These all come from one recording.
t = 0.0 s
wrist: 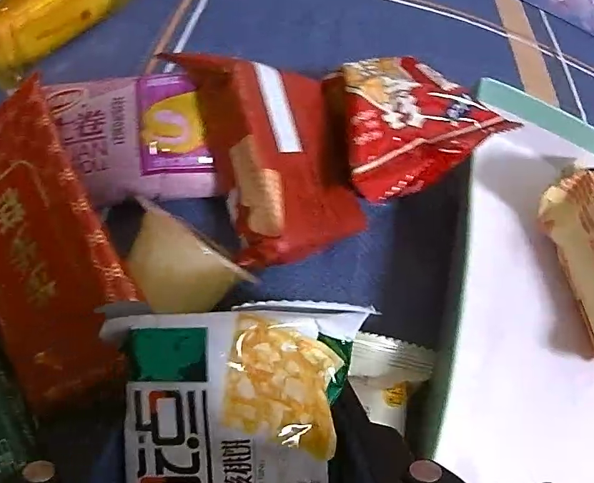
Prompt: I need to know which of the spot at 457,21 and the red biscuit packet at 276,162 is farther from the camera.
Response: spot at 457,21

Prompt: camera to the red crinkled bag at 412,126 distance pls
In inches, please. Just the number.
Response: 5.6

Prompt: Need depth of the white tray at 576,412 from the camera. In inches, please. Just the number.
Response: 5.7

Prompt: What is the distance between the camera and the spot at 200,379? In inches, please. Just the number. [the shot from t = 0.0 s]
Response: 3.5

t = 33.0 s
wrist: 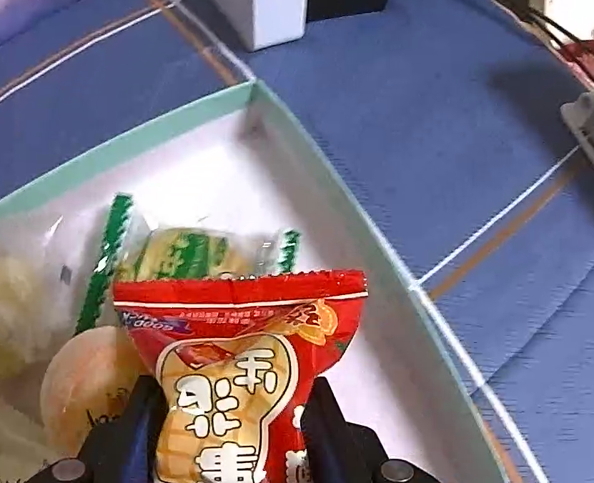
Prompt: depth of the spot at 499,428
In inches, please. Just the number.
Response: 5.8

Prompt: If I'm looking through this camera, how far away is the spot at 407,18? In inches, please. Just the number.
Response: 9.4

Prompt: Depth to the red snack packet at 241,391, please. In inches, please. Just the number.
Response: 3.8

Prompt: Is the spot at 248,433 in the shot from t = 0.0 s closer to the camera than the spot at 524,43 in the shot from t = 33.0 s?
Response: Yes.

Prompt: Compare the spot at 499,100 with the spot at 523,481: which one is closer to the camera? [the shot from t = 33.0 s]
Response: spot at 523,481

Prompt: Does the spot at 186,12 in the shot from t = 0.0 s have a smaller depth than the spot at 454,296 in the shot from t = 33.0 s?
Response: No.

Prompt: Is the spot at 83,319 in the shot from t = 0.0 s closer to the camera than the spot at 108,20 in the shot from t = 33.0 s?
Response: Yes.

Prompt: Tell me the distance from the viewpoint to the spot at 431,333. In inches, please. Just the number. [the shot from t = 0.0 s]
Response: 6.1

